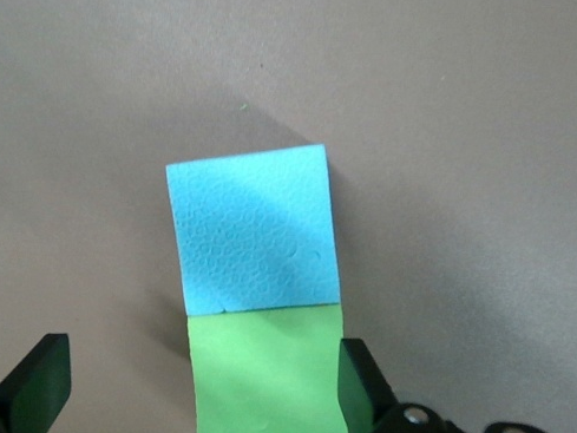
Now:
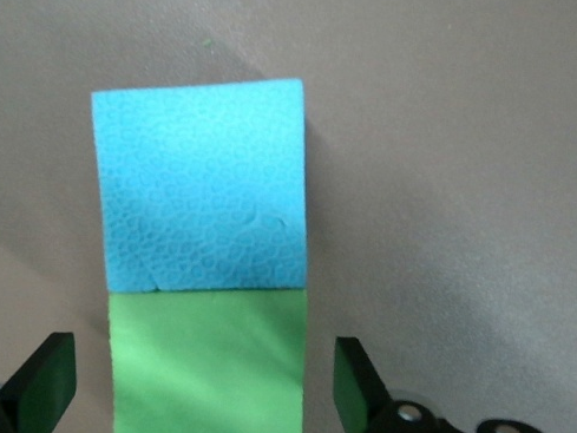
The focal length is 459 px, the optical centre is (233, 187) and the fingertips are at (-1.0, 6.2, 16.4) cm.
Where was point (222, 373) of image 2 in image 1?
[279, 374]
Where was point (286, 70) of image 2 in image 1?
[309, 124]
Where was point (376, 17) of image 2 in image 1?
[381, 75]
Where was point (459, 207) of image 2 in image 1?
[466, 225]
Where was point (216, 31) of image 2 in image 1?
[250, 96]
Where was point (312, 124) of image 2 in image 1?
[335, 166]
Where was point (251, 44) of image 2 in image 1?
[279, 105]
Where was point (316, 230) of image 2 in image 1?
[346, 253]
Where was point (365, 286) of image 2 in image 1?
[391, 297]
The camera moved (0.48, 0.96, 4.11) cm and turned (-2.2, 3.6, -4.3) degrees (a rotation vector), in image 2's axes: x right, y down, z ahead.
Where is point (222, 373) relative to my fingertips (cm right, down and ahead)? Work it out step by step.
Match in image 1: (279, 374)
Lens distortion: small
With the camera's turn undone = (279, 374) rotated by (2.2, -3.6, 4.3) degrees = (236, 355)
Shift in y = 355 - 373 = -18 px
Pixels from centre = 355 - 187 = 168 px
Depth = (focal length × move down - pixels from centre × move ahead) / shift = (459 × 0.96 - 168 × 4.11) / (-18) = (440.64 - 690.48) / (-18) = -249.84 / (-18) = 13.9 cm
Right of the camera = (x - centre x) × depth / focal length = (222 - 233) × 13.9 / 459 = -0.3 cm
Down from the camera = (y - centre y) × depth / focal length = (373 - 187) × 13.9 / 459 = 5.6 cm
Offset = (right, down, depth) - fingertips = (-0.3, 5.6, 13.9) - (-1.0, 6.2, 16.4) = (0.7, -0.6, -2.5) cm
Would closing now pinch that exact spot? maybe
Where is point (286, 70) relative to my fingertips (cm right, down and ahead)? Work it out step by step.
Match in image 1: (309, 124)
Lens distortion: small
With the camera's turn undone = (309, 124) rotated by (2.2, -3.6, 4.3) degrees = (285, 111)
Shift in y = 111 - 70 = 41 px
Pixels from centre = 111 - 187 = -76 px
Depth = (focal length × move down - pixels from centre × move ahead) / shift = (459 × 0.96 - (-76) × 4.11) / 41 = (440.64 - (-312.36)) / 41 = 753 / 41 = 18.4 cm
Right of the camera = (x - centre x) × depth / focal length = (286 - 233) × 18.4 / 459 = 2.1 cm
Down from the camera = (y - centre y) × depth / focal length = (70 - 187) × 18.4 / 459 = -4.7 cm
Offset = (right, down, depth) - fingertips = (2.1, -4.7, 18.4) - (-1.0, 6.2, 16.4) = (3.1, -10.9, 2.0) cm
Would closing now pinch that exact spot? no
